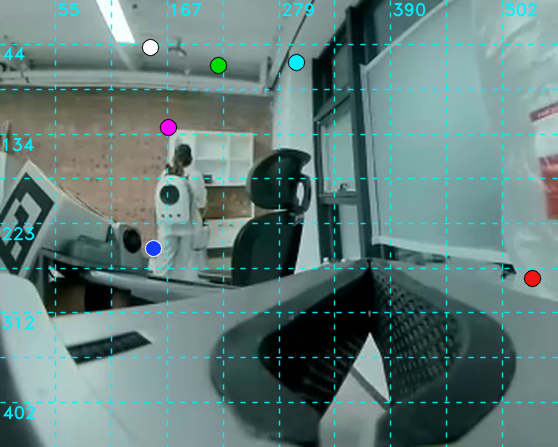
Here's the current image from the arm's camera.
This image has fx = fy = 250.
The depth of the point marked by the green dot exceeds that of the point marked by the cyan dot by two feet.
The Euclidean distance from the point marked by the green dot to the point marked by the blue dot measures eight feet.
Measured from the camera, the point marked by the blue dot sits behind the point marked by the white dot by two feet.
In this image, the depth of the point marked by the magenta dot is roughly ten feet.
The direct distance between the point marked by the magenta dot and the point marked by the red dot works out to twelve feet.
